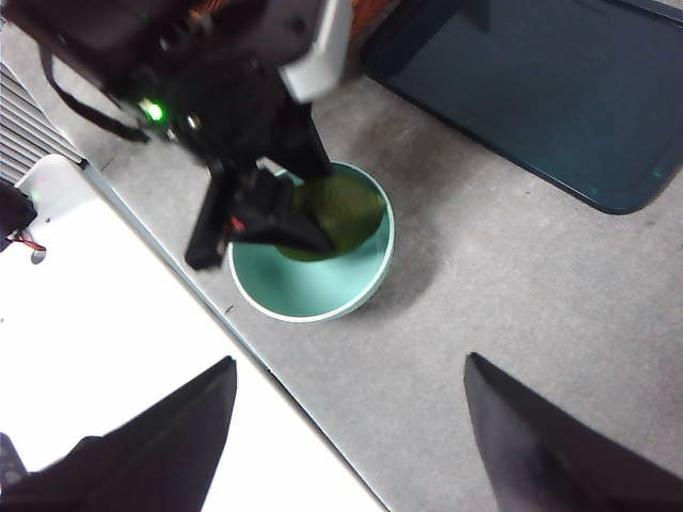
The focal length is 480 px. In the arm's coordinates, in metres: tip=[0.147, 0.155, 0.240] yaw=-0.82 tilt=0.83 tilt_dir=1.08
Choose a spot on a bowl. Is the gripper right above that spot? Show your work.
Bowl: at (320, 280)
Spot straight below the gripper: (459, 428)
Gap right in the picture ≈ -0.094 m
Gap up in the picture ≈ 0.106 m
Picture right, in the arm's axes = (cos(yaw), sin(yaw)) = (cos(-0.82), sin(-0.82)) = (0.682, -0.731)
Picture up, in the arm's axes = (-sin(yaw), cos(yaw)) = (0.731, 0.682)
Move = gap right · picture right + gap up · picture up = -0.094 · (0.682, -0.731) + 0.106 · (0.731, 0.682) = (0.013, 0.141) m
New position = tip + move = (0.147, 0.155) + (0.013, 0.141) = (0.160, 0.296) m
Length of the move = √(0.013² + 0.141²) = 0.142 m
Lined up (within 0.02 m)? 0.142 ≥ 0.02, so no
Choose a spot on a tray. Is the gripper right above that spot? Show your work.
Tray: at (523, 85)
Spot straight below the gripper: (459, 428)
Gap right in the picture ≈ 0.071 m
Gap up in the picture ≈ 0.252 m
Picture right, in the arm's axes = (cos(yaw), sin(yaw)) = (cos(-0.82), sin(-0.82)) = (0.682, -0.731)
Picture up, in the arm's axes = (-sin(yaw), cos(yaw)) = (0.731, 0.682)
Move = gap right · picture right + gap up · picture up = 0.071 · (0.682, -0.731) + 0.252 · (0.731, 0.682) = (0.233, 0.120) m
New position = tip + move = (0.147, 0.155) + (0.233, 0.120) = (0.380, 0.275) m
Length of the move = √(0.233² + 0.120²) = 0.262 m
Lined up (within 0.02 m)? 0.262 ≥ 0.02, so no
